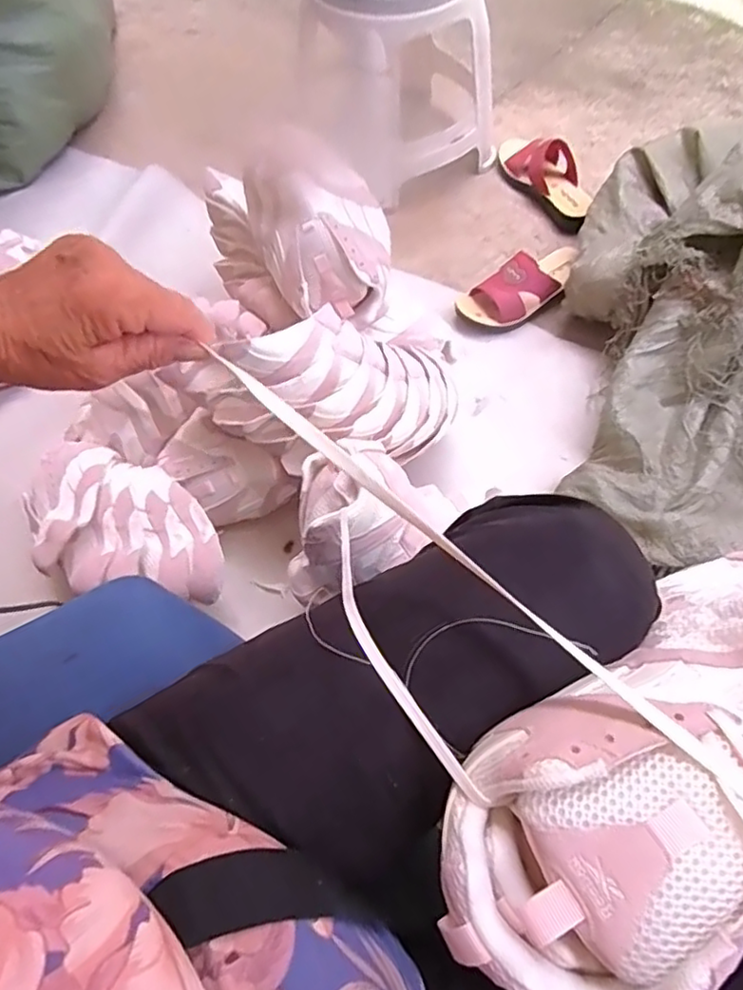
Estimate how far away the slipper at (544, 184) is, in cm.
105.3
